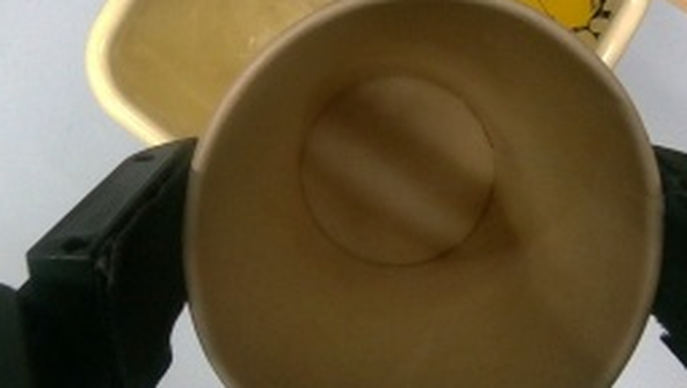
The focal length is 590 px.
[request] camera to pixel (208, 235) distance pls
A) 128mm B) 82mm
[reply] B
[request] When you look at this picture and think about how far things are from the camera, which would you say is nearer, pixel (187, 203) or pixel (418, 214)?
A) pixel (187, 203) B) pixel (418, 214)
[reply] A
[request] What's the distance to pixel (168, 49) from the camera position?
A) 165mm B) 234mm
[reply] B
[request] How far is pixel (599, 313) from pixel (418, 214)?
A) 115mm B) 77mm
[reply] B
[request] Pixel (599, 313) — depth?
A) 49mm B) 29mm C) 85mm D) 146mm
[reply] C
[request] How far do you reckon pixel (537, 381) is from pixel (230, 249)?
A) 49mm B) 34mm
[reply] A
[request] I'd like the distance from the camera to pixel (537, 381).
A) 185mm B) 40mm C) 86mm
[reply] C
